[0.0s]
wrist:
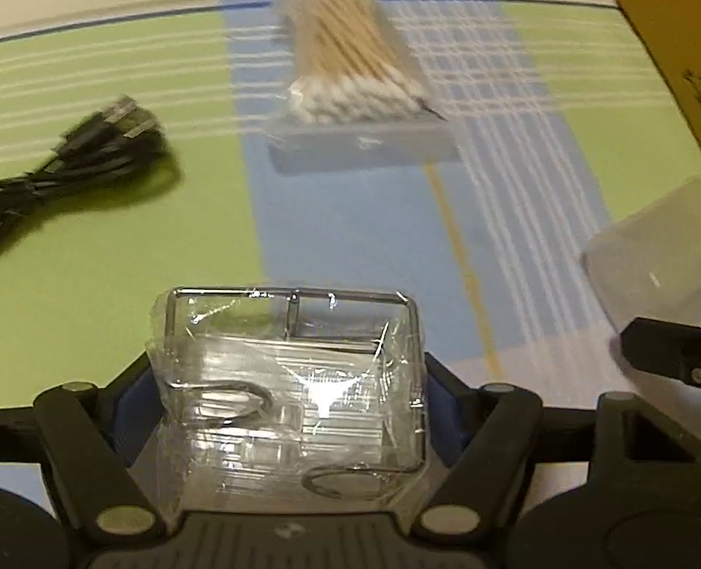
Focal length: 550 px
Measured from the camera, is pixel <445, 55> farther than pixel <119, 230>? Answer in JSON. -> {"answer": true}
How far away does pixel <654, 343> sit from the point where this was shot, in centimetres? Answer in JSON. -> {"answer_cm": 16.6}
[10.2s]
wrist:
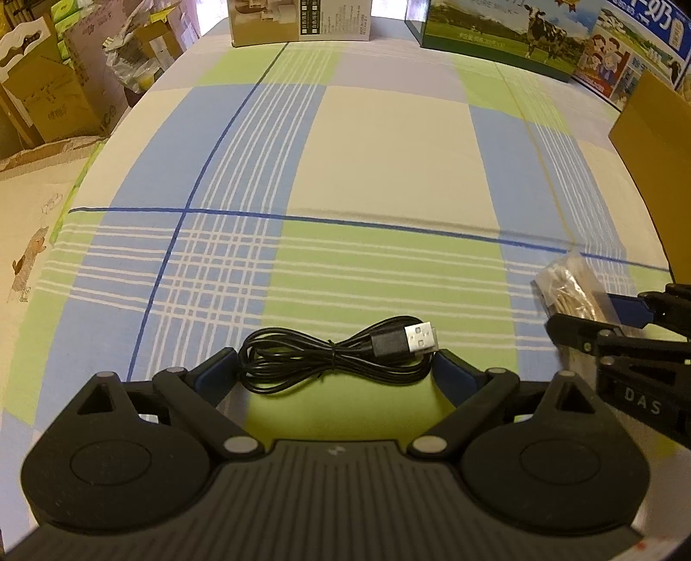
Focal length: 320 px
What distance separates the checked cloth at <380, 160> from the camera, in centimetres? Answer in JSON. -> {"answer_cm": 23.2}
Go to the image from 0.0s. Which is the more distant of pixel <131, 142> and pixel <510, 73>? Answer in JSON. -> {"answer": "pixel <510, 73>"}
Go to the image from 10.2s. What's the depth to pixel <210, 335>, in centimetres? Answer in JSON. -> {"answer_cm": 16.5}
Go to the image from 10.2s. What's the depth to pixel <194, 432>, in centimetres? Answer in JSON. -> {"answer_cm": 6.5}
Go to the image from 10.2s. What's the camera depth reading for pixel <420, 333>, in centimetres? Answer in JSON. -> {"answer_cm": 14.2}
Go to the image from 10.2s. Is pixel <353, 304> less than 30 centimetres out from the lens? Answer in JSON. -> {"answer": true}
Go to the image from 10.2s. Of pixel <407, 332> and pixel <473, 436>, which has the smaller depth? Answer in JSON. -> {"answer": "pixel <473, 436>"}
